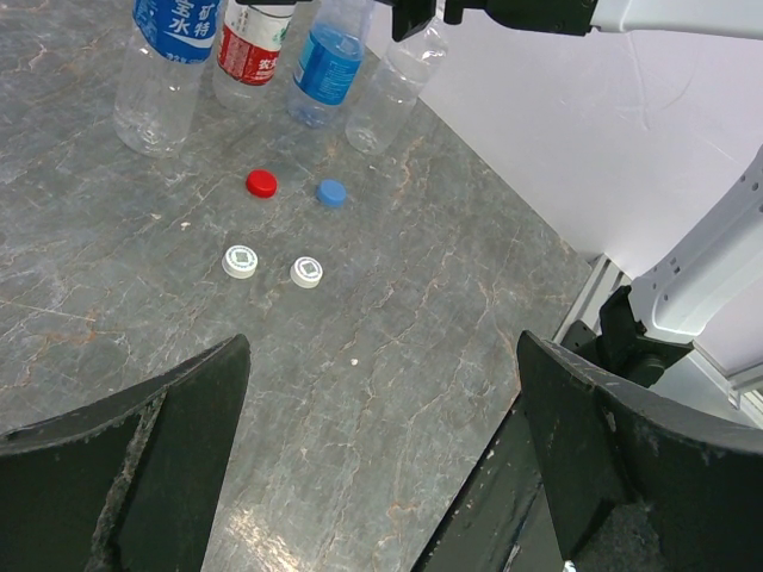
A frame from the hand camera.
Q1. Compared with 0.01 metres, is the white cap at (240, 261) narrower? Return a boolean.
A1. false

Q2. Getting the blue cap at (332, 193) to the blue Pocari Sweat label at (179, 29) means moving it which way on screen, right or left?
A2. left

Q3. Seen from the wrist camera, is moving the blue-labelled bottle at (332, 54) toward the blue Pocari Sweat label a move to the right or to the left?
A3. left

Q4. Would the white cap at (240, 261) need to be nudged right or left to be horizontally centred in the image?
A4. right

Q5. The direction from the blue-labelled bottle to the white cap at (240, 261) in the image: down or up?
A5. down

